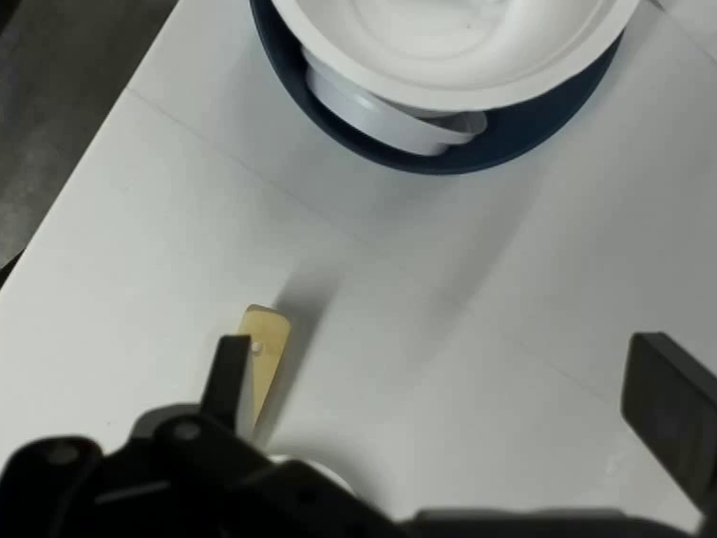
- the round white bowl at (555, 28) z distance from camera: 31 centimeters
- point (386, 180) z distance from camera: 38 centimeters
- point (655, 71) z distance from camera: 40 centimeters
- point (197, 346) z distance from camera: 37 centimeters
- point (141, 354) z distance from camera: 37 centimeters
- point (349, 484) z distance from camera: 41 centimeters
